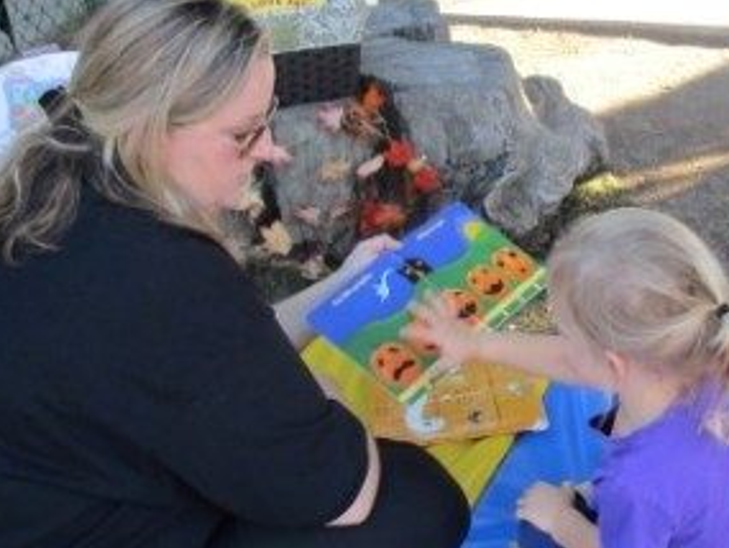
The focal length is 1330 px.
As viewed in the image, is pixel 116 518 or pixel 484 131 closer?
pixel 116 518

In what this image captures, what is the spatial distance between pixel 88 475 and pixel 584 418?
1.25 m

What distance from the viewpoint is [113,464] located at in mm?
1802

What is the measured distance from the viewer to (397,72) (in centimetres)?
394

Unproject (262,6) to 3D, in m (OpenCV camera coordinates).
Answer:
(-0.28, -0.73, 3.66)

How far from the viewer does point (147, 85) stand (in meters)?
1.78

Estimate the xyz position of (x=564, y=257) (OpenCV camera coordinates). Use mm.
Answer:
(282, -24, 1876)

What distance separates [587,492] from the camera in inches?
88.9

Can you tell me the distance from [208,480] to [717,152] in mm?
2854

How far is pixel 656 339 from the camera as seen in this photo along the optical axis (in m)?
1.78

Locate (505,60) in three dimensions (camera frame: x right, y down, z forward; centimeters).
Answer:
(43, -65, 405)

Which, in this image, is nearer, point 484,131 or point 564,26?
point 484,131

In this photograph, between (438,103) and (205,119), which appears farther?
(438,103)

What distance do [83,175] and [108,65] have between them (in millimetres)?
150

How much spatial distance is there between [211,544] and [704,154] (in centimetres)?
268

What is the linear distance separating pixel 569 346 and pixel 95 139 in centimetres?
75

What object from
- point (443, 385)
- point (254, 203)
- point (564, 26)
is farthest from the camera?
point (564, 26)

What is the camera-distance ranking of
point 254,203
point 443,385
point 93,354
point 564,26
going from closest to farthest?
point 93,354 < point 443,385 < point 254,203 < point 564,26

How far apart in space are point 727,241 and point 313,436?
2167mm

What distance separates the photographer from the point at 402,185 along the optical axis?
383cm

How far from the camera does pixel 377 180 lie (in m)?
3.82

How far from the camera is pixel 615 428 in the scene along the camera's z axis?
6.57ft

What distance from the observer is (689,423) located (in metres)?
1.86
